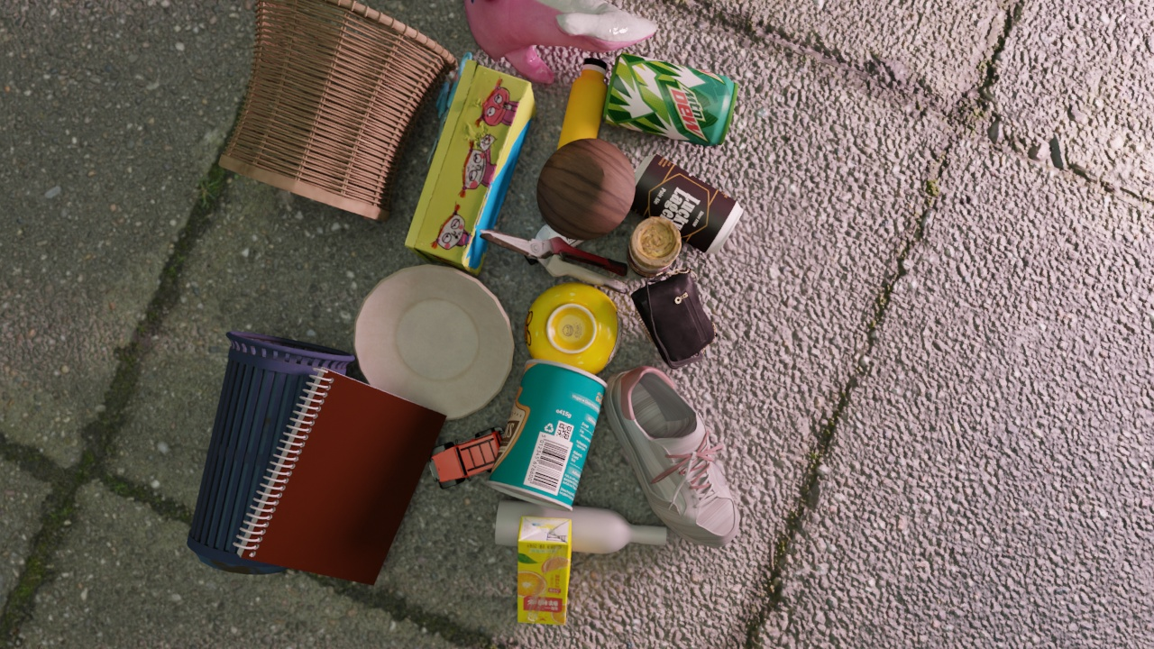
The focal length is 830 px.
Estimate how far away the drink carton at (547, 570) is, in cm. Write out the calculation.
Edges: (545, 517), (542, 624)
Real size ~ 12.1 cm
Size in pixels = sqrt((545 - 542)**2 + (624 - 517)**2) = 107 px
Distance = focal length * real size / size in pixels = 830 * 12.1 / 107 = 93.9 cm
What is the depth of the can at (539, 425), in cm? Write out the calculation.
Edges: (569, 366), (529, 502)
Real size ~ 15.9 cm
Size in pixels = sqrt((569 - 529)**2 + (502 - 366)**2) = 142 px
Distance = focal length * real size / size in pixels = 830 * 15.9 / 142 = 92.9 cm
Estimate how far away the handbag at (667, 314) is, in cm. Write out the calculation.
Edges: (660, 280), (693, 361)
Real size ~ 10.2 cm
Size in pixels = sqrt((693 - 660)**2 + (361 - 280)**2) = 87 px
Distance = focal length * real size / size in pixels = 830 * 10.2 / 87 = 97.3 cm
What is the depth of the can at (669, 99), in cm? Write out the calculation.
Edges: (608, 86), (733, 114)
Real size ~ 15.0 cm
Size in pixels = sqrt((733 - 608)**2 + (114 - 86)**2) = 128 px
Distance = focal length * real size / size in pixels = 830 * 15.0 / 128 = 97.3 cm
